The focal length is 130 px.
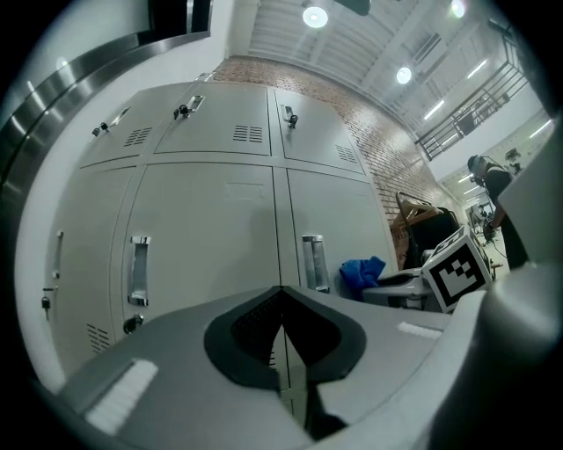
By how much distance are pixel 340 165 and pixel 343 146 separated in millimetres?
111

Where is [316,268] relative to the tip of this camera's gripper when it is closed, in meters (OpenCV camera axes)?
(0.051, 0.023, 0.107)

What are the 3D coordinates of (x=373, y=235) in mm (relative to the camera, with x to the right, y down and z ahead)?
(221, 29, 283)

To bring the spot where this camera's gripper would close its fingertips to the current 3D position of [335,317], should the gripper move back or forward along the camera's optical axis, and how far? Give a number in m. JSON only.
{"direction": "back", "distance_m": 0.051}

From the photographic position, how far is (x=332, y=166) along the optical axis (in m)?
0.321

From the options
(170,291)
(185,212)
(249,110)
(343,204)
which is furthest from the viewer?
(249,110)

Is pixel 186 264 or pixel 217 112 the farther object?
pixel 217 112

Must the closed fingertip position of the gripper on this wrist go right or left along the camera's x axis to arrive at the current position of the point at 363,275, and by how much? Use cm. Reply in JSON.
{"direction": "right", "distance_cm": 13.4}

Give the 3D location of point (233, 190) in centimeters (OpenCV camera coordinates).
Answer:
(-8.5, -5.9, 22.1)

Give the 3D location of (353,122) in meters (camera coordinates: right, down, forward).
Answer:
(1.185, -1.691, 1.736)

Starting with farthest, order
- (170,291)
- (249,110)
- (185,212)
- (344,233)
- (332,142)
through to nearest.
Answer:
(332,142)
(249,110)
(344,233)
(185,212)
(170,291)

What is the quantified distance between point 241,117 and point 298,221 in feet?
1.057

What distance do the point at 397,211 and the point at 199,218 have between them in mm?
1768

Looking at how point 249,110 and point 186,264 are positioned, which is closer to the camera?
point 186,264

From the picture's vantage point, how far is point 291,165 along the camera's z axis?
0.278 m

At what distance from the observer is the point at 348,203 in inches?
11.44

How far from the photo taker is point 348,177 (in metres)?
0.324

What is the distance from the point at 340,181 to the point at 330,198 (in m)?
0.072

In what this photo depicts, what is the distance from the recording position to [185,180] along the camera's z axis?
201mm

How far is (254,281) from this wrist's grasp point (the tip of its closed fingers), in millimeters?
94

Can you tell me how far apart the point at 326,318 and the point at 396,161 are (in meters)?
2.789

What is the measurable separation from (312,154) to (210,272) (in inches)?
13.34

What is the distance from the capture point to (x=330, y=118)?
1.422ft

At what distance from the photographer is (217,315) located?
6.0 cm

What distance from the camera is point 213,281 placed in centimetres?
16.8

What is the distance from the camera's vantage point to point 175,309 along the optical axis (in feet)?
0.454

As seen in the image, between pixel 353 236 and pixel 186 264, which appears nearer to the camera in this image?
pixel 186 264
